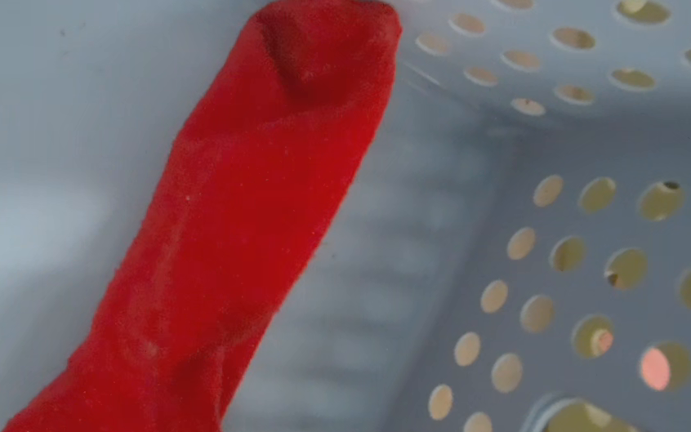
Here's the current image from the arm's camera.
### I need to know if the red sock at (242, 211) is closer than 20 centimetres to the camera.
yes

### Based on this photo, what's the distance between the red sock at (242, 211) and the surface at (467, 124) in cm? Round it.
8 centimetres

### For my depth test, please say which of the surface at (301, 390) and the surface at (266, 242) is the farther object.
the surface at (301, 390)

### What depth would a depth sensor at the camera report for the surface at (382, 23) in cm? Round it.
13 centimetres

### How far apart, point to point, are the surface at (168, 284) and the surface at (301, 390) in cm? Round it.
6 centimetres

